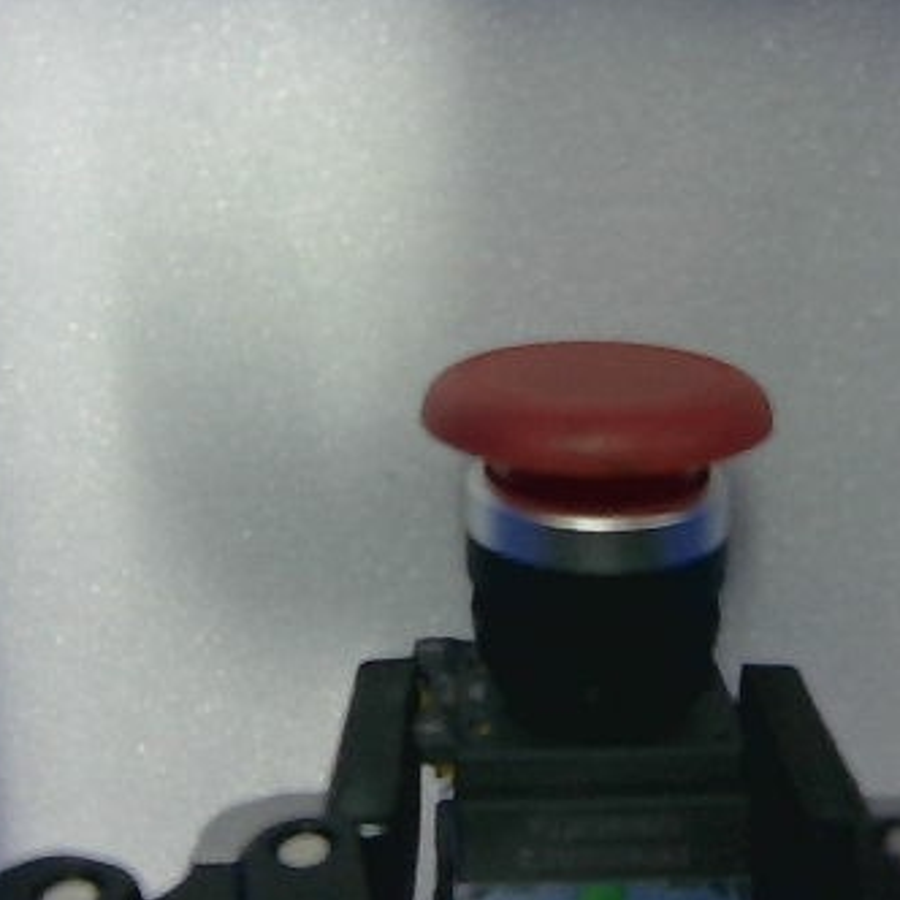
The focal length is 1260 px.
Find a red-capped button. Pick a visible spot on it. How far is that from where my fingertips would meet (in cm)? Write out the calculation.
Where the fingertips would meet: pixel (595, 735), depth ≈ 16.0 cm
Red-capped button: pixel (548, 407), depth ≈ 13.6 cm
Forward = object depth - fingertip depth = 13.6 - 16.0 = -2.4 cm
Right of the fingertips ≈ -0.7 cm
Down from the fingertips ≈ -4.4 cm
Distance = sqrt(forward^2 + right^2 + down^2) = sqrt((-2.4)^2 + (-0.7)^2 + (-4.4)^2) = 5.1 cm
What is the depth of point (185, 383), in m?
0.163
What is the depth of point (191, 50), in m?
0.157
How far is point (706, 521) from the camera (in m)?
0.136
